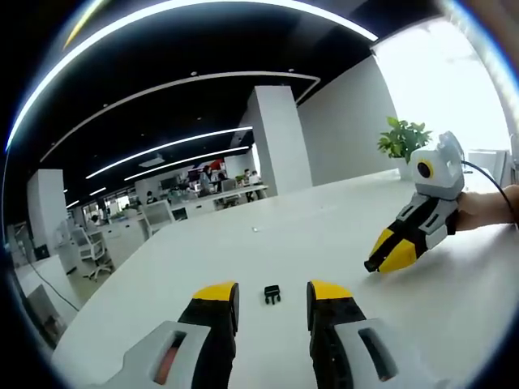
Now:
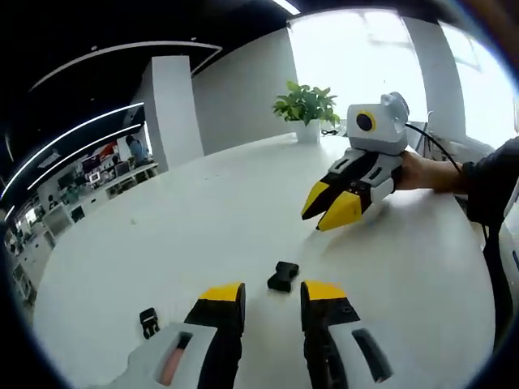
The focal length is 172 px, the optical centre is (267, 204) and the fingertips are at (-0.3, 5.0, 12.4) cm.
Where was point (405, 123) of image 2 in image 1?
[462, 164]
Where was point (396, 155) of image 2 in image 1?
[453, 199]
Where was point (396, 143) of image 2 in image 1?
[451, 188]
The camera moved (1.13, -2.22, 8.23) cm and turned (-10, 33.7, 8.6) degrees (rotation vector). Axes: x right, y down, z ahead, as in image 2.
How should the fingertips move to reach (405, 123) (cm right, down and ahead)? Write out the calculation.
In image 1: (462, 164)
Lens distortion: too large to triangulate
Estimated depth ≈ 14.0 cm
Right of the camera ≈ 16.7 cm
Down from the camera ≈ -9.8 cm
Offset = (right, down, depth) - fingertips = (16.7, -9.8, 14.0) - (-0.3, 5.0, 12.4) = (17.0, -14.8, 1.6) cm
Between the fingers? no
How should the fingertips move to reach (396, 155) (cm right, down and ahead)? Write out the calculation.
In image 1: (453, 199)
Lens distortion: too large to triangulate
Estimated depth ≈ 15.6 cm
Right of the camera ≈ 15.5 cm
Down from the camera ≈ -5.9 cm
Offset = (right, down, depth) - fingertips = (15.5, -5.9, 15.6) - (-0.3, 5.0, 12.4) = (15.8, -10.9, 3.2) cm
Between the fingers? no
